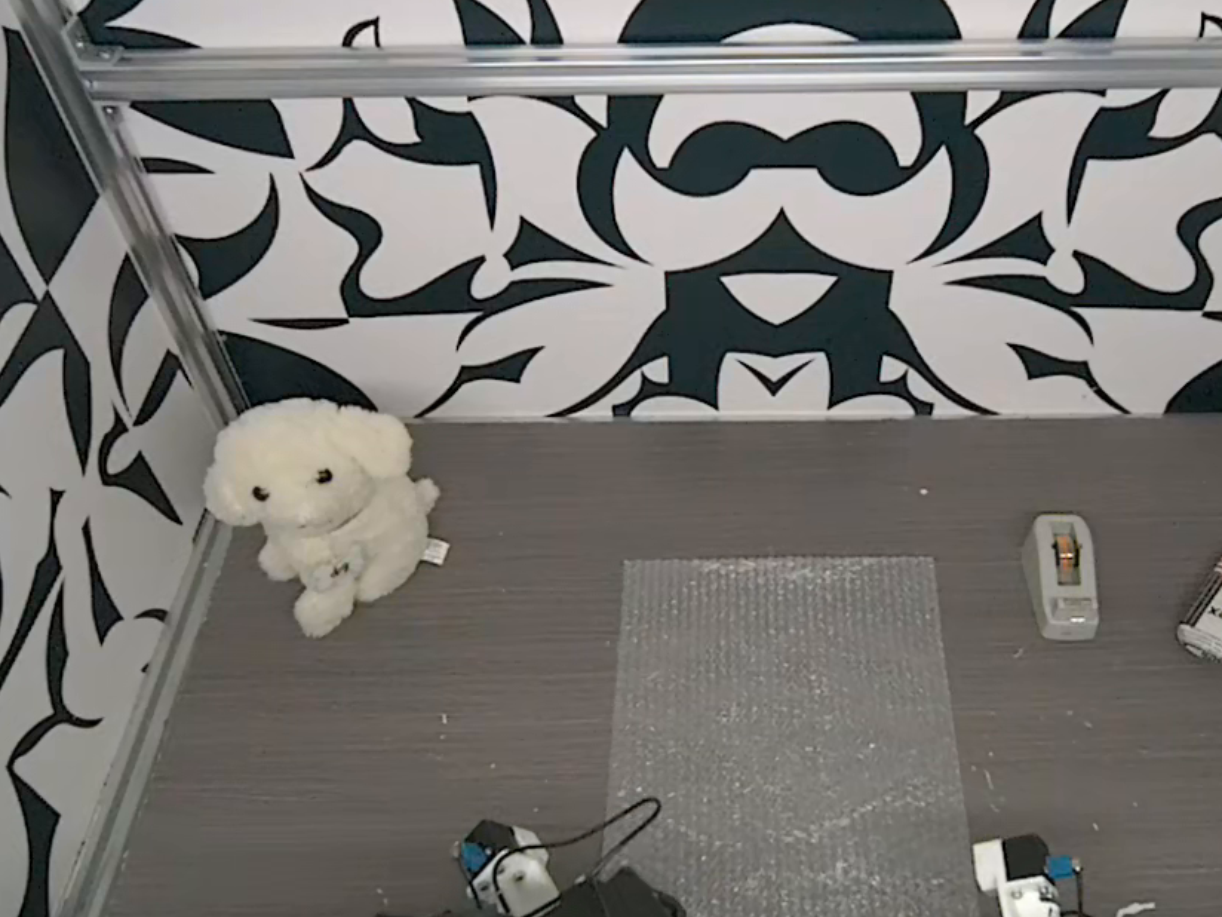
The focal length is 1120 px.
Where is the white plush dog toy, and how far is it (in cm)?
(349, 520), 99.7 cm
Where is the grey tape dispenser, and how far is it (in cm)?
(1064, 554), 105.7 cm
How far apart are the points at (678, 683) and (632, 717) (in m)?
0.053
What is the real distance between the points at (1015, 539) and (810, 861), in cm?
39.6
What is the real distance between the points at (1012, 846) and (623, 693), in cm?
38.6
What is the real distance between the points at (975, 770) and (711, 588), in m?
0.298
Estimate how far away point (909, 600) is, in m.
1.071
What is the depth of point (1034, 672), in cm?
104.1
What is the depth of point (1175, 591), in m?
1.068
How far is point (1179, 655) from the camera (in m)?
1.040
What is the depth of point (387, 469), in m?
0.963
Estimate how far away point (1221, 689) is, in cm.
102.1
